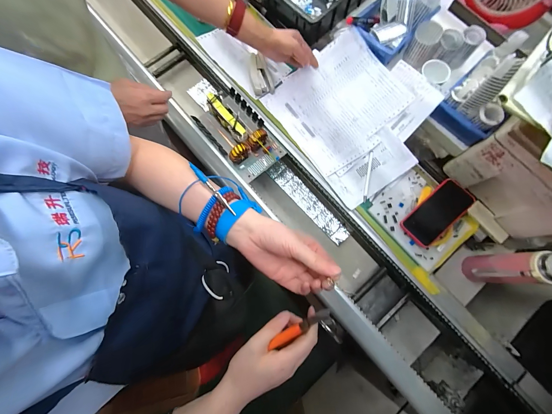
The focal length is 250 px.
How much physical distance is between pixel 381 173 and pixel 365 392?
0.735m

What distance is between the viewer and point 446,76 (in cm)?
58.3

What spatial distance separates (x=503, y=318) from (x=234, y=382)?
0.759 m

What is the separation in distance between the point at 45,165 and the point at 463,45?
0.791 m

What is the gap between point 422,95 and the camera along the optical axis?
584 millimetres

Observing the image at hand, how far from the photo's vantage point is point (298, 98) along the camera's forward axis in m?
0.650

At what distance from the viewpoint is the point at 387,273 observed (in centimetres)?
67.1

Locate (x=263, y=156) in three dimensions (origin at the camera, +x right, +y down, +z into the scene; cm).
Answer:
(-3.2, -12.9, 64.6)

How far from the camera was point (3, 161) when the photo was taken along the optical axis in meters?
0.171

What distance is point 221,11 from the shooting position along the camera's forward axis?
490 mm

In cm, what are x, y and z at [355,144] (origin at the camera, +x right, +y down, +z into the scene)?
(19.8, -15.5, 63.5)

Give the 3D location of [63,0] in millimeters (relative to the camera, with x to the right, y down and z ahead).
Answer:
(-278, -269, 333)

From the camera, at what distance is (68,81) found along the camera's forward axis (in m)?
0.253

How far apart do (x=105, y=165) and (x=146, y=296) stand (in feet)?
0.491

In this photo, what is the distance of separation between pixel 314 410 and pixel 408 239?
76.5 centimetres

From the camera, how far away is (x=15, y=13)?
0.986 ft

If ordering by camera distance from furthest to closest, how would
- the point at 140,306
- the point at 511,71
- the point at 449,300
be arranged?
1. the point at 449,300
2. the point at 511,71
3. the point at 140,306

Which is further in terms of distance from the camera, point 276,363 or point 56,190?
point 276,363

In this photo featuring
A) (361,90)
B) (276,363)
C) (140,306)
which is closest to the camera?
(140,306)

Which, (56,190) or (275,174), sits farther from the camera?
(275,174)

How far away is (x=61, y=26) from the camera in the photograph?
1.128ft

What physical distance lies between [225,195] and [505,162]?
1.942 feet

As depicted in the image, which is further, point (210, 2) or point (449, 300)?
point (449, 300)
